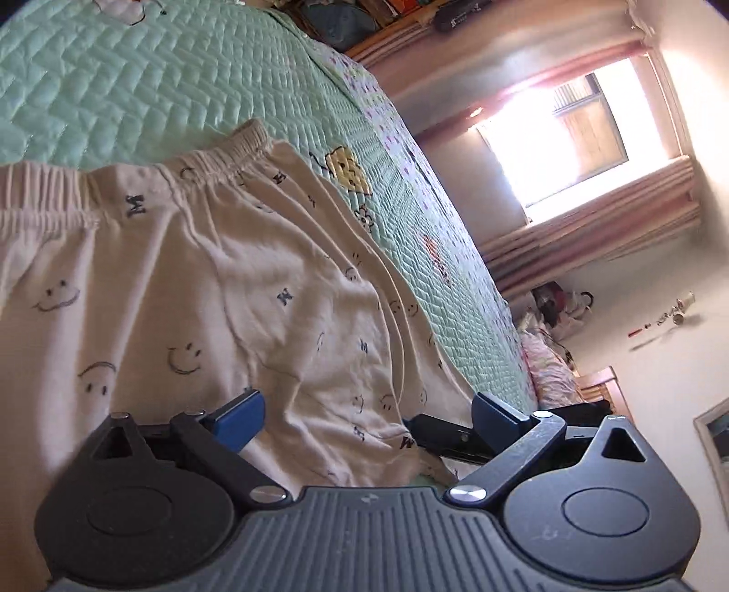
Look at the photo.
Q: How far does point (454,60) lie from the point of view of this shot? Use cm. Leave out the unit.
A: 157
Q: How far does point (564,143) lie from the point of view of this shot? Use cm. Leave out the unit.
A: 220
Q: i need the depth for the green quilted bed at (136,82)
Use cm. Leave out the unit.
A: 13
Q: Report the depth value at point (600,357). Use cm. Leave out the unit.
A: 205
Q: How far is point (264,283) from me, looking through this camera? Use cm. Leave out the unit.
A: 18
